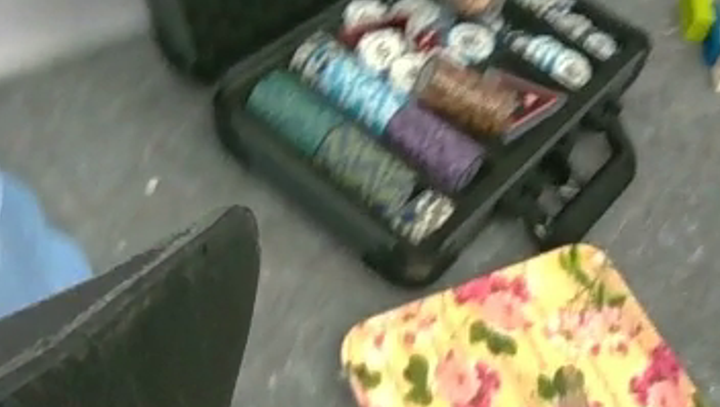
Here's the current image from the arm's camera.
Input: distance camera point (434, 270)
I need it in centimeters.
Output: Around 61.7 cm.
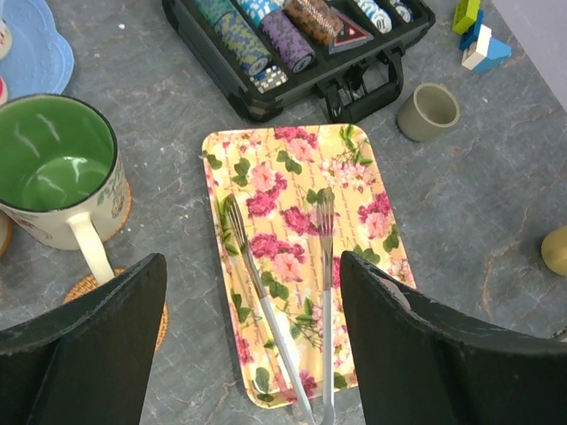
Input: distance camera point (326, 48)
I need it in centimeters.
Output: Around 49.1 cm.
